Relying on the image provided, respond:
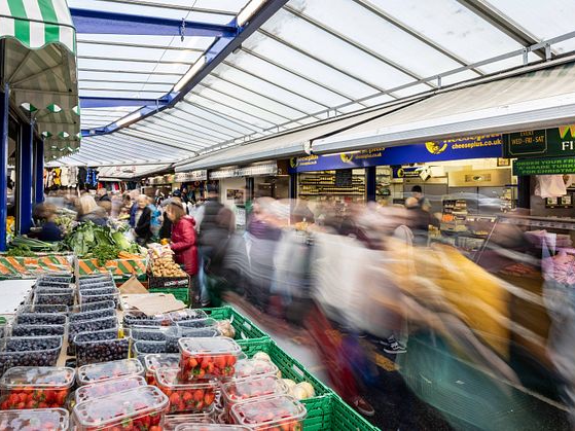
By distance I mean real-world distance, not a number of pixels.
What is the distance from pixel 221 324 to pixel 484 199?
9.54m

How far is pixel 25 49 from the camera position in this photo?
3.74m

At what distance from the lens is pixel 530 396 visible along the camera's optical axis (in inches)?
160

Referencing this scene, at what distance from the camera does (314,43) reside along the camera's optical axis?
251 inches

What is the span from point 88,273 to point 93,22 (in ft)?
12.2

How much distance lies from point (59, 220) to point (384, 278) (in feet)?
22.2

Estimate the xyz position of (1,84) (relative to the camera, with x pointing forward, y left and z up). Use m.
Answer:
(4.56, 3.23, 1.47)

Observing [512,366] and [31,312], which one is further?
[512,366]

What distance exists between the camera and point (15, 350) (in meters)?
1.72

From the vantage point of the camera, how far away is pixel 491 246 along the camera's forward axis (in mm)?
5150

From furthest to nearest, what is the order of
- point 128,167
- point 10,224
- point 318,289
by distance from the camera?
1. point 128,167
2. point 10,224
3. point 318,289

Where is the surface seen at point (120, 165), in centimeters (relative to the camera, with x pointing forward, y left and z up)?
(2571, 1044, 315)

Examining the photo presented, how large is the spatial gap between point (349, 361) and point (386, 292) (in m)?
0.93

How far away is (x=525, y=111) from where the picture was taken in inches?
160

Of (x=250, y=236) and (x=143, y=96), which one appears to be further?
(x=143, y=96)

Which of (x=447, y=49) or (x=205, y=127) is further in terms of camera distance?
(x=205, y=127)

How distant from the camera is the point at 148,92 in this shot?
34.1 ft

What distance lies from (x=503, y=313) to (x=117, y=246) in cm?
444

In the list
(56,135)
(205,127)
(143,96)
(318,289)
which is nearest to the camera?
(318,289)

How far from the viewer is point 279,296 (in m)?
5.01

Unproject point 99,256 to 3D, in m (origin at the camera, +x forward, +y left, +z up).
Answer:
(4.49, 2.06, -0.45)

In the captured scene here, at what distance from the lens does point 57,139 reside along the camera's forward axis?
980cm

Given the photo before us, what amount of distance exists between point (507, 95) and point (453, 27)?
109 cm
